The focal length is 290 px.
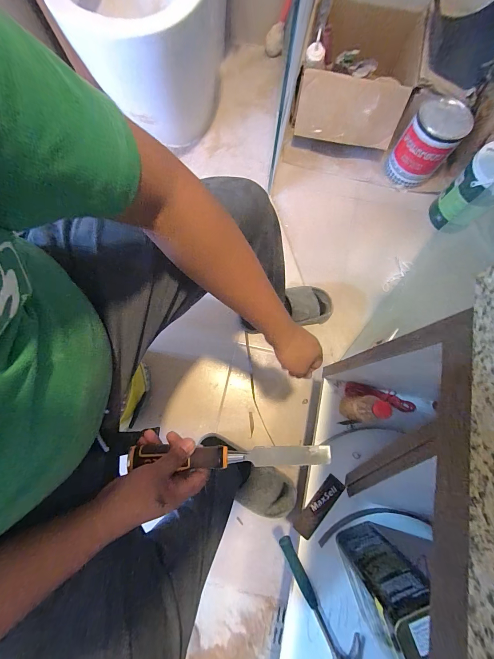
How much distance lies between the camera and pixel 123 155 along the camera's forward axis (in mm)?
227

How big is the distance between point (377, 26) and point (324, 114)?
387 mm

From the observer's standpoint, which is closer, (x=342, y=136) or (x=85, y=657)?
(x=85, y=657)

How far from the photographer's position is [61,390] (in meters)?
0.263

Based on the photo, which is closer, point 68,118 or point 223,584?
point 68,118

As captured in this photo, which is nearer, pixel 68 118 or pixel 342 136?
pixel 68 118

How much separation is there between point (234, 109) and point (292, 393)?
1.081m

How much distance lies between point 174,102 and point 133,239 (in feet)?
3.752

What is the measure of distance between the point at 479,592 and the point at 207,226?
343 mm

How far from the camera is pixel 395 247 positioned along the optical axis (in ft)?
3.193

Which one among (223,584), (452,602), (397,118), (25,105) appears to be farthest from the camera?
(397,118)

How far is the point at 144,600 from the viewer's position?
37.4 centimetres

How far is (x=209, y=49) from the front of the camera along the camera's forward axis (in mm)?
1014

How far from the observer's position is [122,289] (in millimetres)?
390

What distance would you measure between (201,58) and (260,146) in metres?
0.388

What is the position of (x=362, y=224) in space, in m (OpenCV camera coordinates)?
(0.410, -0.372, 1.017)

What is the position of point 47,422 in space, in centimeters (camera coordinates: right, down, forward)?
(-17.4, 8.1, 24.9)

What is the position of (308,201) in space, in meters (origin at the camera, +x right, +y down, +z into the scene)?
(0.226, -0.472, 1.053)

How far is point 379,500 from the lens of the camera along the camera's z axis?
2.009ft

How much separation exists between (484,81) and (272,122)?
637 millimetres

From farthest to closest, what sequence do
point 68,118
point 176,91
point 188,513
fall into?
1. point 176,91
2. point 188,513
3. point 68,118

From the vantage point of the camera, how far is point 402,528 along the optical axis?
0.592 metres

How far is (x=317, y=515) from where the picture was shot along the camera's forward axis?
0.607 m
